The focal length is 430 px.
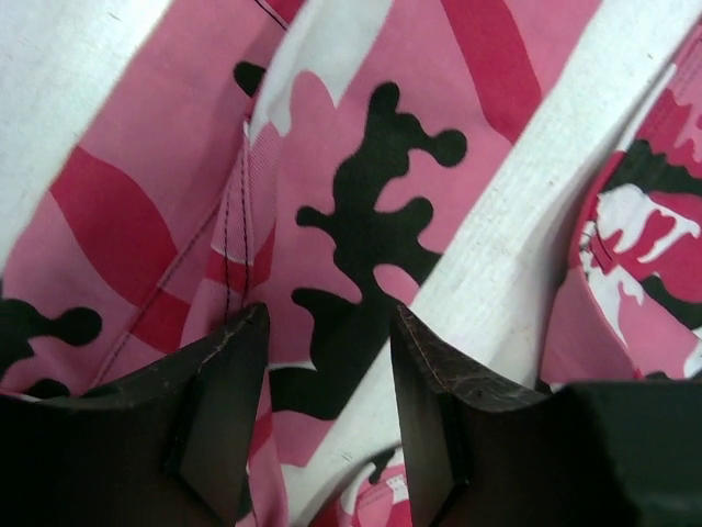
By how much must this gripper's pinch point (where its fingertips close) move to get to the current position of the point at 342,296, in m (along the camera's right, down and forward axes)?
(0.004, -0.005, 0.026)

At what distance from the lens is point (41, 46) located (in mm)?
122

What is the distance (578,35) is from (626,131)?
62 mm

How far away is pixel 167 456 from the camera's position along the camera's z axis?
0.067m

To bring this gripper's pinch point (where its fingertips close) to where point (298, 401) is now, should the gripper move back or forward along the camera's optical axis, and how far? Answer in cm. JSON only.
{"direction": "forward", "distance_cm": 3.7}

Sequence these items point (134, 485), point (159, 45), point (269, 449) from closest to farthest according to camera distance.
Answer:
point (134, 485), point (159, 45), point (269, 449)

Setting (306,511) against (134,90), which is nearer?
(134,90)

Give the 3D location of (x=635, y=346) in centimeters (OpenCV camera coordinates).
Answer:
(17.1, 4.6, 25.2)

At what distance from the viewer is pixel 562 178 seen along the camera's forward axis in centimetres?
20.2

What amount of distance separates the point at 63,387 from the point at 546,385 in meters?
0.230

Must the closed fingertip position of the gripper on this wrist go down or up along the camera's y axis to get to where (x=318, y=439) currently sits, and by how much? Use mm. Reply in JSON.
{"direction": "down", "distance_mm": 63}

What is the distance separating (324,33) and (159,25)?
0.051m

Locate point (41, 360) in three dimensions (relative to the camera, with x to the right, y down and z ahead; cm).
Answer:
(-10.7, 3.2, 14.7)

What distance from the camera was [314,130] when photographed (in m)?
0.150

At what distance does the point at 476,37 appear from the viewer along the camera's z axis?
15.3cm

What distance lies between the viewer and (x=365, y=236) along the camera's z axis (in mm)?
168

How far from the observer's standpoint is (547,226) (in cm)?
20.8

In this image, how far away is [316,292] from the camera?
0.565ft

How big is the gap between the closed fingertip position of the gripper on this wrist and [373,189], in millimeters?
51

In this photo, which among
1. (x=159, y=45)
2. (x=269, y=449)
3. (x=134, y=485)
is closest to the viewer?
(x=134, y=485)

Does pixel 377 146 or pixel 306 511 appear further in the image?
pixel 306 511

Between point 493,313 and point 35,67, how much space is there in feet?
0.673

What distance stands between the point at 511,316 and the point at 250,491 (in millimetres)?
149

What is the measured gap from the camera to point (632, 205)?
0.712 feet

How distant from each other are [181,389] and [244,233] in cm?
7.8

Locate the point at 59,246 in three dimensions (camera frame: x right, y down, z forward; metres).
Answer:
(-0.095, -0.007, 0.139)

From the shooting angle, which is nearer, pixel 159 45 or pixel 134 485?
pixel 134 485
